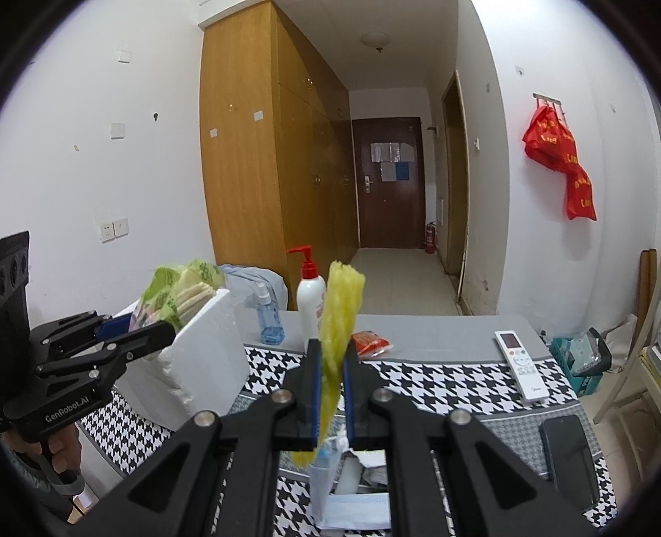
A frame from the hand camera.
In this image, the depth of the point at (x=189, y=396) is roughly 10 inches.
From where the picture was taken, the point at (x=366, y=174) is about 140 inches away.
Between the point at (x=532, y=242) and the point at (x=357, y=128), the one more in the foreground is the point at (x=532, y=242).
